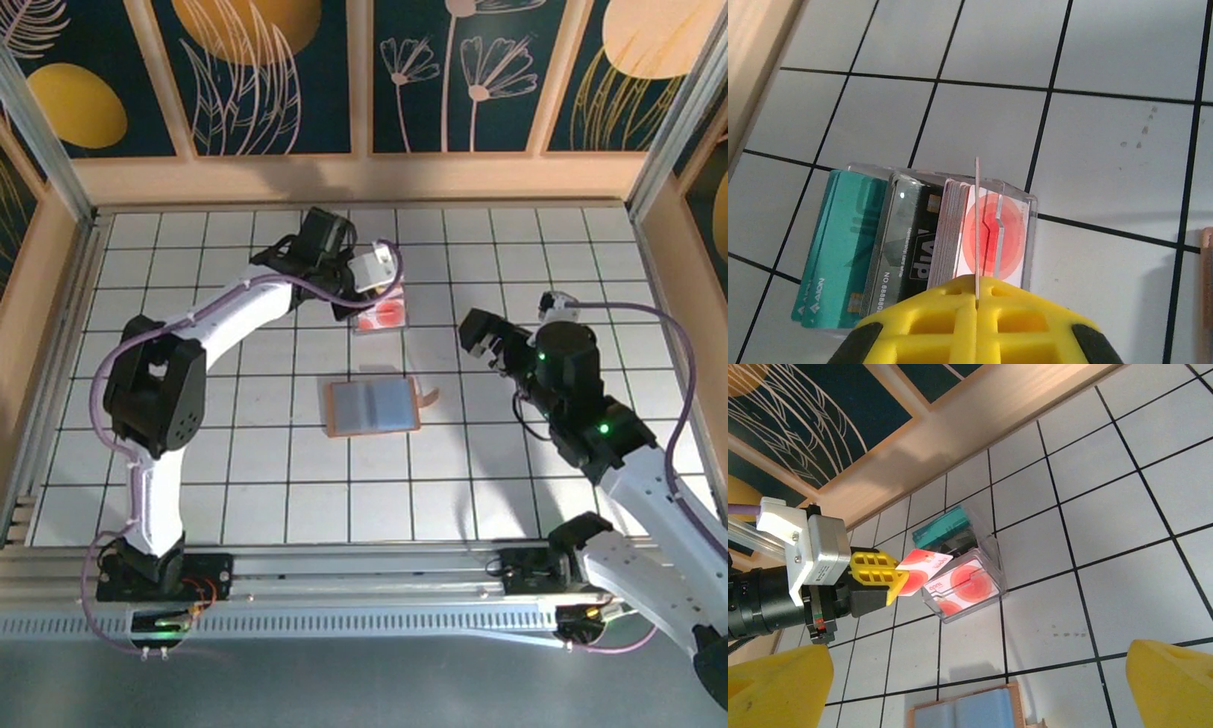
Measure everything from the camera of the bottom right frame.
Is the pink-white card at (923, 564) on the gripper's right or left side?
Answer:
left
How much further along its pointing direction must the tool tip go to reach the level of the pink-white card at (923, 564)? Roughly is fine.
Answer:
approx. 0.21 metres
